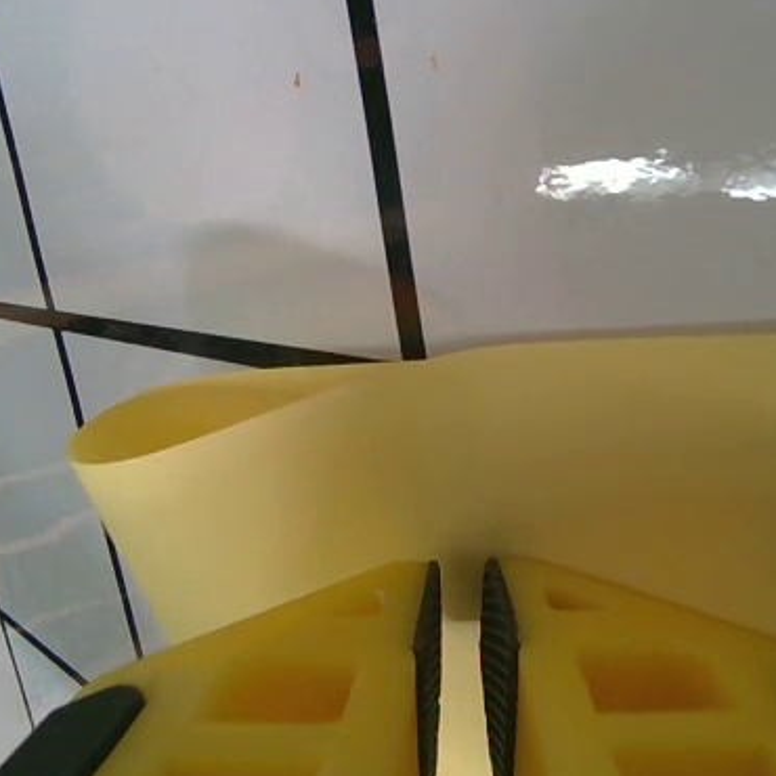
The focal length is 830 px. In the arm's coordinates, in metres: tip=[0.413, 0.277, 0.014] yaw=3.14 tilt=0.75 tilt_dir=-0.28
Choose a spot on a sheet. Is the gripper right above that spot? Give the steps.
Sheet: at (619, 454)
Going straight down, the gripper lands at: (474, 595)
Gap right in the image ≈ 0.018 m
Gap up in the image ≈ 0.023 m
Image right, in the arm's axes = (cos(yaw), sin(yaw)) = (cos(3.14), sin(3.14)) = (-1.000, 0.002)
Image up, in the arm's axes = (-sin(yaw), cos(yaw)) = (-0.002, -1.000)
Move = gap right × image right + gap up × image up = 0.018 × (-1.000, 0.002) + 0.023 × (-0.002, -1.000) = (-0.018, -0.023) m
New position = tip + move = (0.413, 0.277) + (-0.018, -0.023) = (0.395, 0.254) m
Distance to move = √((-0.018)² + (-0.023)²) = 0.029 m
Lined up (within 0.02 m)? 0.029 ≥ 0.02, so no
